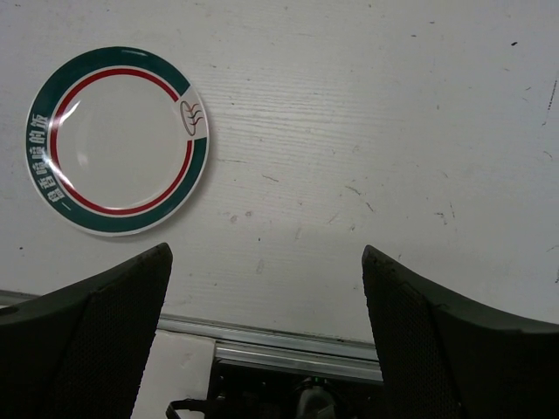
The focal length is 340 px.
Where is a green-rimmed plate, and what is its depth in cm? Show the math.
Position in the image: (118, 140)
Edge pixels: (61, 214), (172, 65)
Apparent span = √((172 - 61)² + (214 - 65)²) = 186 px
True span ≈ 17.9 cm
Depth = focal length × true span / apparent span = 340 × 17.9 / 186 = 32.7 cm
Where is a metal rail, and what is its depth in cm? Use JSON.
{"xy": [288, 348], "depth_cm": 32.5}
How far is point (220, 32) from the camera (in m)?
0.335
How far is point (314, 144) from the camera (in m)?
0.329
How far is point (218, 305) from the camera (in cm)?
32.9
